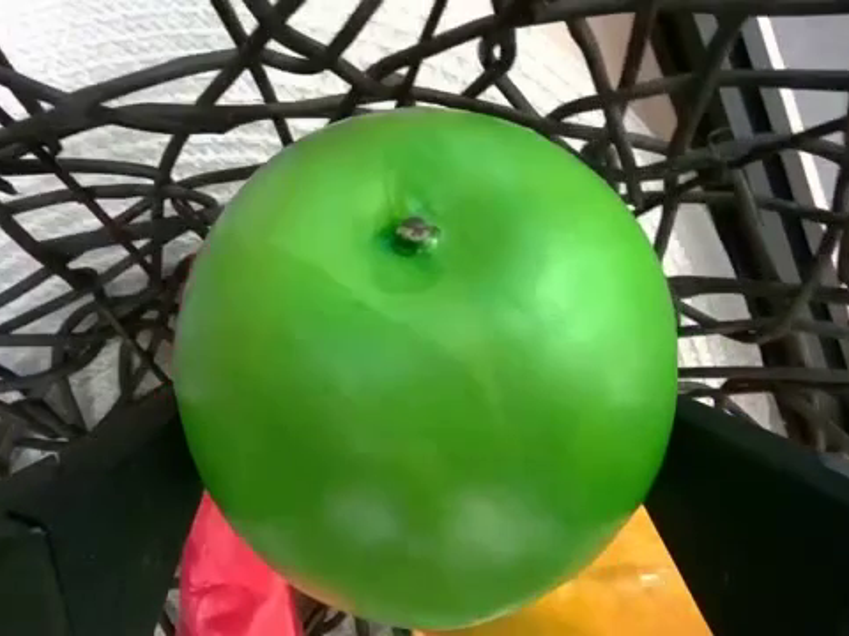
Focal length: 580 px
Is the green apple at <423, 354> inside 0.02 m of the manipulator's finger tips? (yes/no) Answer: no
